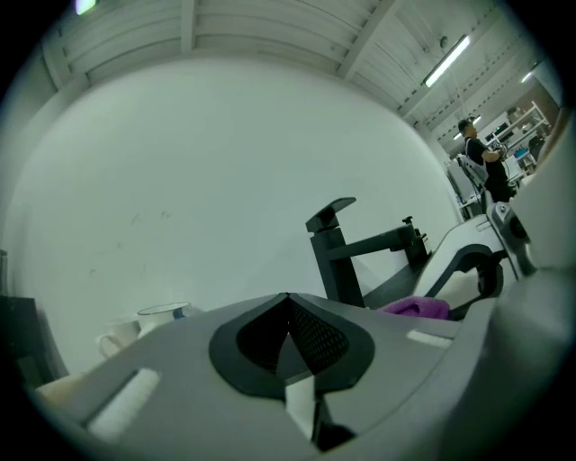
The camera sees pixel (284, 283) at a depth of 23 centimeters.
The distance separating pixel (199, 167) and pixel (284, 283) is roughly 29 centimeters.
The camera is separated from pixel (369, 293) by 27 centimeters.
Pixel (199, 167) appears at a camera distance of 24 centimeters.
